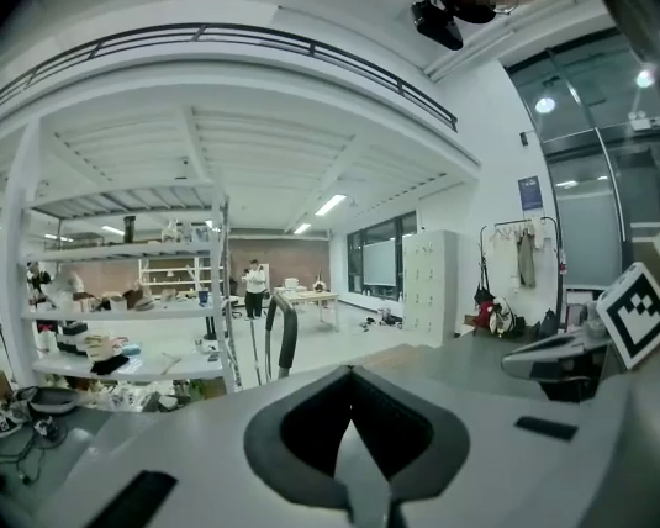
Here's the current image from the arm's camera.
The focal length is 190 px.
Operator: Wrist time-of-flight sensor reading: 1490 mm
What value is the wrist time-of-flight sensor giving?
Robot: 1490 mm
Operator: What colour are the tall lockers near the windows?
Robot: White
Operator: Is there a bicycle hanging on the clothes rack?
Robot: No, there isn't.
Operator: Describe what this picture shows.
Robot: A wide-angle view of a bright white workshop with cluttered shelves on the left, a person standing in the background, lockers and a clothes rack on the right, and a dark-rimmed gripper part in the foreground.
Operator: Can you tell me whether the surface at x=413, y=251 or the surface at x=380, y=126 is closer to the camera?
Robot: surface at x=380, y=126
Operator: What's the distance from my viewpoint to the spot @ x=288, y=334? I need it in m.
Robot: 0.45
Operator: Please tell me the depth of the surface at x=482, y=178 as seen from the camera. I need it in m.
Robot: 2.27
Operator: So how far away from us is the surface at x=338, y=165 in this picture? I need it in m.
Robot: 2.61
